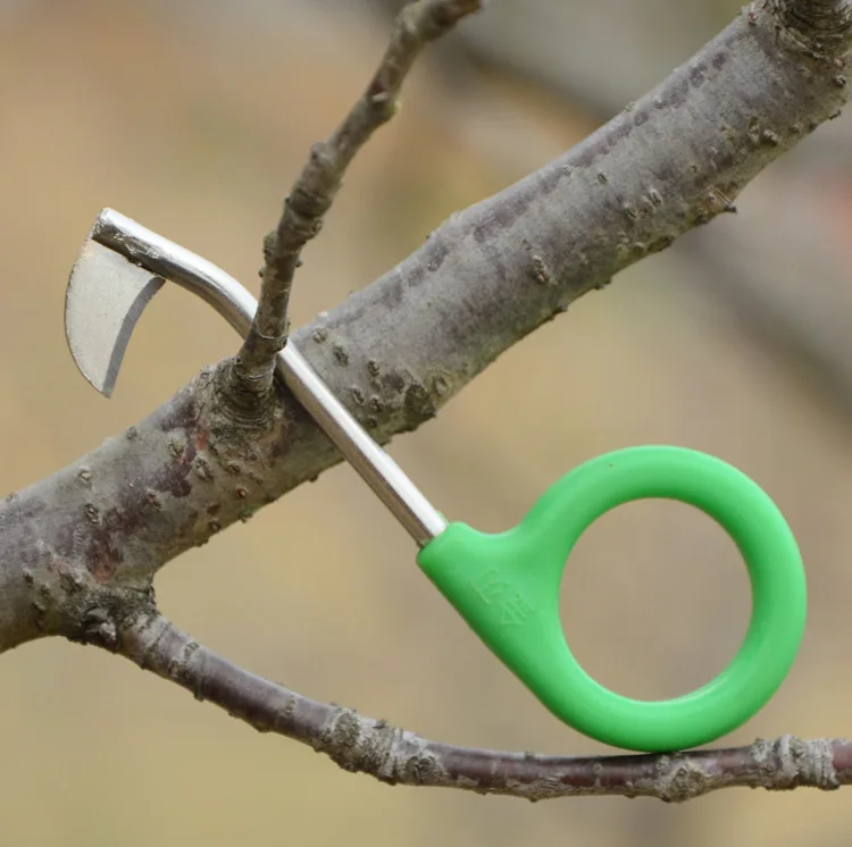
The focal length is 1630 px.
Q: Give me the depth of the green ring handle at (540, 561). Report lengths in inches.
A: 8.0 inches
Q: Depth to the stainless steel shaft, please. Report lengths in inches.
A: 7.8 inches
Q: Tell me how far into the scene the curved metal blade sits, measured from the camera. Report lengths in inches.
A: 7.9 inches
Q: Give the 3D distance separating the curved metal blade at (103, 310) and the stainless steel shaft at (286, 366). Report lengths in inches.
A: 1.0 inches
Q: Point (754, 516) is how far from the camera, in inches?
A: 7.8 inches
